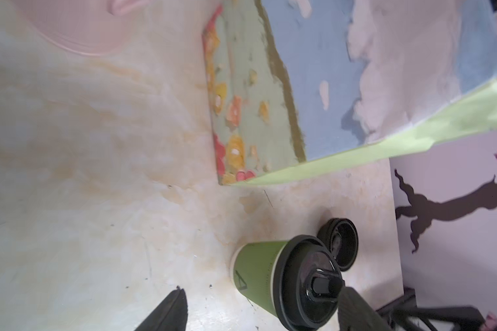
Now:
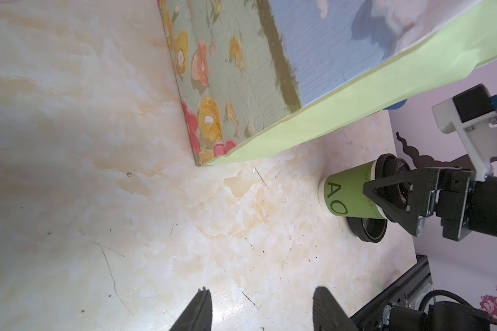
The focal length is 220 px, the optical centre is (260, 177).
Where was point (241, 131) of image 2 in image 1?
[260, 166]
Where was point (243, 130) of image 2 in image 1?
[262, 166]
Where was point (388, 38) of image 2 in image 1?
[361, 134]
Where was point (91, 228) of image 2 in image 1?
[139, 225]
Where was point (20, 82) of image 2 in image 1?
[106, 113]
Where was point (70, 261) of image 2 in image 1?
[123, 248]
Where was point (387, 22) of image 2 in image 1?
[361, 125]
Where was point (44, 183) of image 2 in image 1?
[113, 187]
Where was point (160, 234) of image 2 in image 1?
[186, 236]
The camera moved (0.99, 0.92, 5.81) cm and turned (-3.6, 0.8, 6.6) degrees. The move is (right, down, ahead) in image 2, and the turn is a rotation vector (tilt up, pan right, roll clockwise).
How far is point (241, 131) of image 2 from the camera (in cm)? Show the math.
Match in image 1: (260, 166)
Lens distortion: small
Without the rotation = (260, 166) rotated by (3.6, -0.8, -6.6) degrees = (255, 152)
Disparity in y = 152 − 131 = 21 px
Pixels from centre = 152 − 177 = -25 px
Depth = (focal length × move down − pixels from centre × move ahead) ÷ disparity = (220 × 0.92 − (-25) × 5.81) ÷ 21 = (202.4 − (-145.25)) ÷ 21 = 347.65 ÷ 21 = 16.6 cm
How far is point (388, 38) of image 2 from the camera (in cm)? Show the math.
Match in image 1: (361, 134)
Lens distortion: small, but non-square pixels can throw off triangulation
Depth ≈ 9.0 cm
